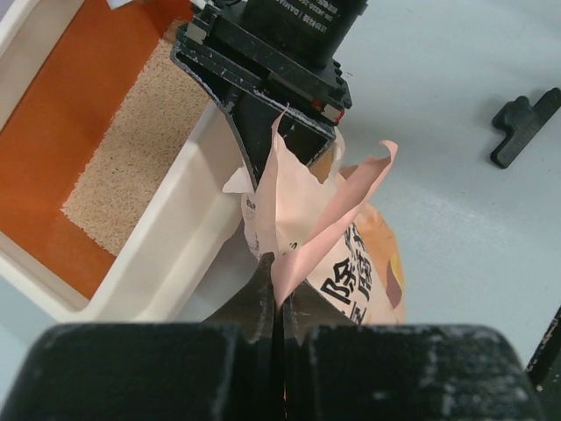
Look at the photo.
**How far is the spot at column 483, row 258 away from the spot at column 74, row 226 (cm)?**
49.2 cm

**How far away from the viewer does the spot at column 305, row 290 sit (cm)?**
10.4 cm

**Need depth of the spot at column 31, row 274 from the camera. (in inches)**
11.0 in

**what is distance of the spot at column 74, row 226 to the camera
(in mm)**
441 mm

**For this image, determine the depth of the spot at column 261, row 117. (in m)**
0.203 m

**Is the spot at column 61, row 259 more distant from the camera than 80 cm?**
no

